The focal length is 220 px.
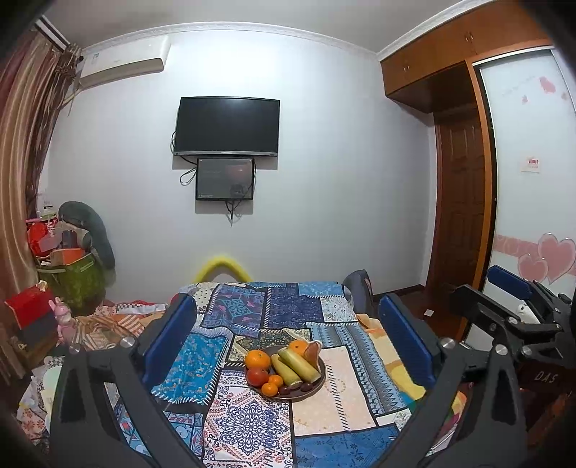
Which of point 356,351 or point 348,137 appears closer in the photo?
point 356,351

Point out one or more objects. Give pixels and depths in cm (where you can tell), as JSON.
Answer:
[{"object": "dark round plate", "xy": [316, 387], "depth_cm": 39.8}, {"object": "patchwork quilt", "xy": [248, 425]}, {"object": "wooden wardrobe", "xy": [460, 202], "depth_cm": 165.0}, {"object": "red fruit", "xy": [257, 376], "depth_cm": 39.6}, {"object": "smaller screen", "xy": [224, 179], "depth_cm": 139.5}, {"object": "television", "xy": [226, 126], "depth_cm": 134.5}]

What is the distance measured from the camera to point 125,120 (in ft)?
3.824

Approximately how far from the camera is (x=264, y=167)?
5.009ft

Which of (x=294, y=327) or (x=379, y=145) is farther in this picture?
(x=379, y=145)

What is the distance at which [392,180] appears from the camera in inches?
72.54

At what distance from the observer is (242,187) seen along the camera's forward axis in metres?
1.437

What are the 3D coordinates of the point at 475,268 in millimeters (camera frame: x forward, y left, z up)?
(1483, -1718, -329)

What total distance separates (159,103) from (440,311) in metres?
3.060

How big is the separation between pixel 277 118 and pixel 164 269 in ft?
4.465

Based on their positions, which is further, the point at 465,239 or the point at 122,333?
the point at 465,239

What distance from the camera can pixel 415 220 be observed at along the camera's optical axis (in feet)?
6.578

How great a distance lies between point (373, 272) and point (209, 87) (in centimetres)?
210.3

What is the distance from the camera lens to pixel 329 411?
33.9 centimetres

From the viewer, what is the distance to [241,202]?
1.527 meters

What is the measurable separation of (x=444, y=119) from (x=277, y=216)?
2.042 metres

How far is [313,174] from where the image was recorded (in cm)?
163.1

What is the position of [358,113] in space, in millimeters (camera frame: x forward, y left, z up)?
(1647, -601, 1028)
